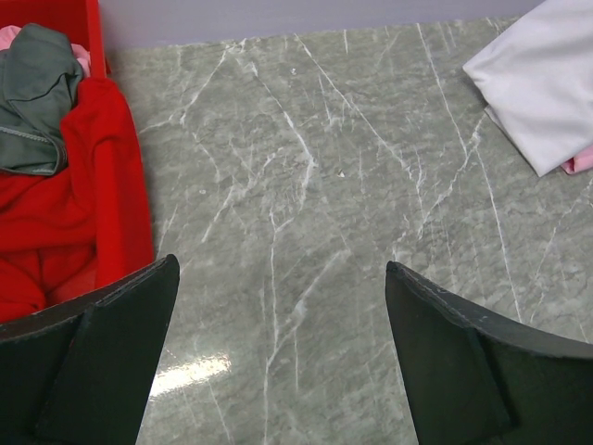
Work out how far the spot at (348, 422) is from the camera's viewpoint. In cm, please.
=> 33.9 centimeters.
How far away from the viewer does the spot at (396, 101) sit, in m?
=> 0.556 meters.
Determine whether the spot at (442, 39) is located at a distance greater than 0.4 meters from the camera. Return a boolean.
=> True
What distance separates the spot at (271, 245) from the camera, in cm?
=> 41.4 centimeters.
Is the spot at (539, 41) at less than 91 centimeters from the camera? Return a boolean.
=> True
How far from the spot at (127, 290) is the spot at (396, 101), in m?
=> 0.537 meters.
